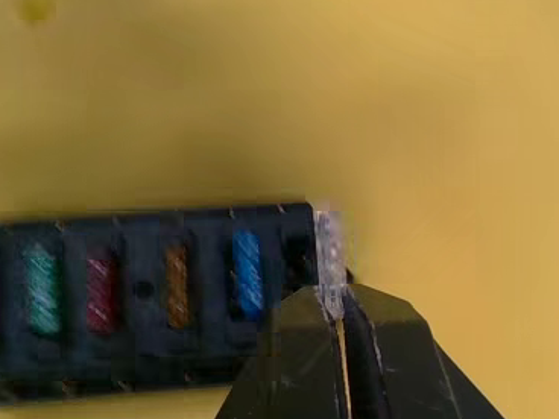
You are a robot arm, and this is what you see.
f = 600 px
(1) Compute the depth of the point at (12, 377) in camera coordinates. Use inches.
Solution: Looks like 5.3 inches.
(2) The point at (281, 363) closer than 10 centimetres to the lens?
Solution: yes
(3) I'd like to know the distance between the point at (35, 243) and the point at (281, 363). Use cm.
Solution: Straight line: 9.0 centimetres.
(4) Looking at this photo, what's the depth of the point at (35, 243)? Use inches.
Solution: Roughly 5.5 inches from the viewpoint.
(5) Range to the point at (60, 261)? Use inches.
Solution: It's 5.5 inches away.
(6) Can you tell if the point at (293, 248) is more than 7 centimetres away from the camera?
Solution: yes
